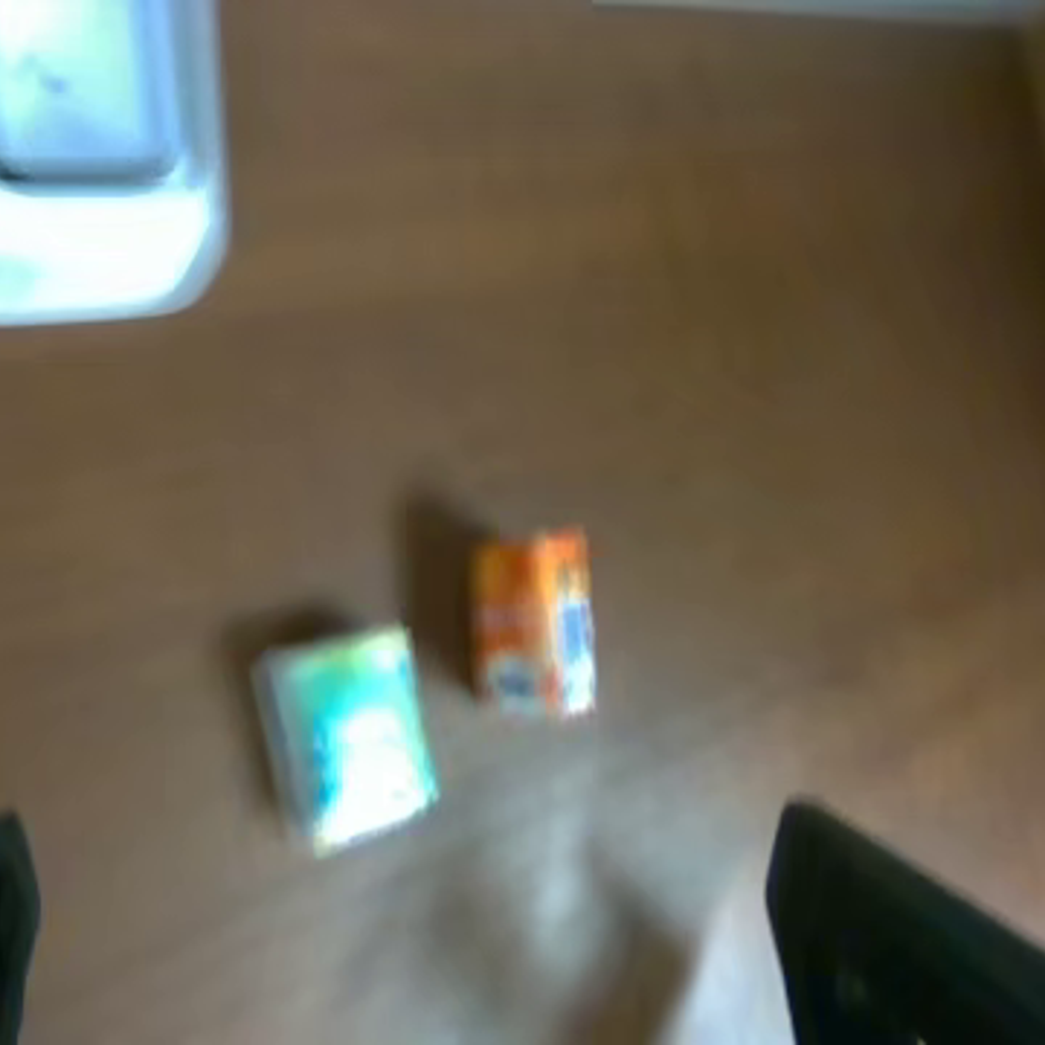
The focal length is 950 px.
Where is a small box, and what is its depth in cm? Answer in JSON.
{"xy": [532, 611], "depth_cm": 39.6}
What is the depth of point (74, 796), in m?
0.341
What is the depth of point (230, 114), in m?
0.403
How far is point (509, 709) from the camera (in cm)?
44.0
